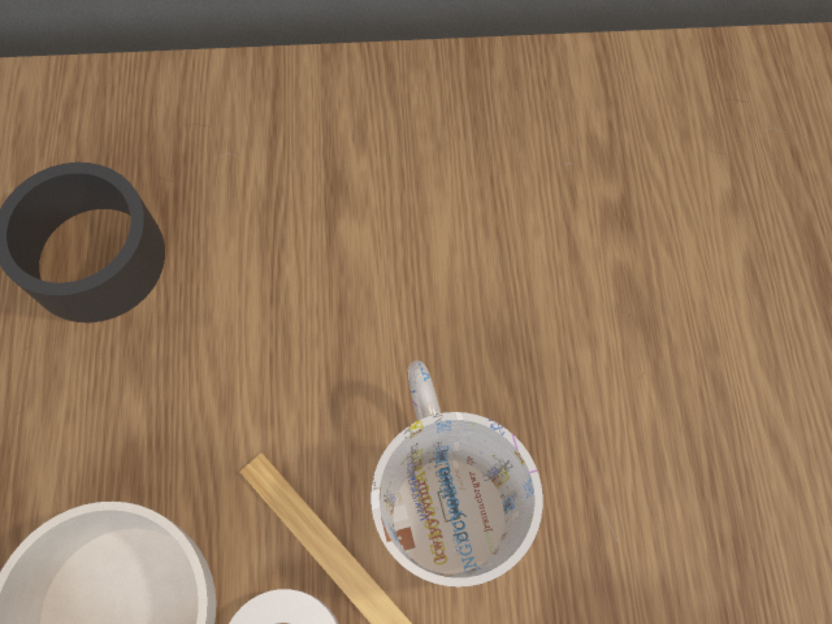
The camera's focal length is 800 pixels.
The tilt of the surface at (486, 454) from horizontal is 85 deg.
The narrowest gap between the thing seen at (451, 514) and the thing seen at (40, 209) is 18 cm.
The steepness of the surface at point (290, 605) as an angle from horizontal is 0 deg.
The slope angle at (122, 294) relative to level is 90 deg.
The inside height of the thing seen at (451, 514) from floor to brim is 8 cm.
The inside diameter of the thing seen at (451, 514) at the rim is 8 cm.
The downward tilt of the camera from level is 69 deg.
